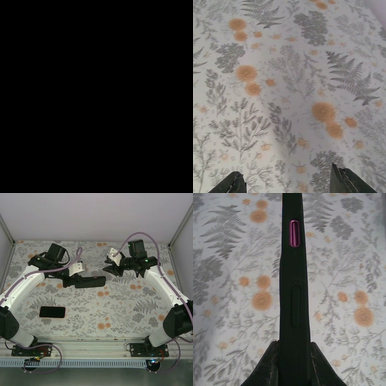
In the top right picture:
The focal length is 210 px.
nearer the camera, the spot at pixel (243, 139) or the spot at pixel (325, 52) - The spot at pixel (243, 139).
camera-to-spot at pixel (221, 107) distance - 380mm.
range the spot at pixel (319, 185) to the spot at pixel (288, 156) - 69mm.
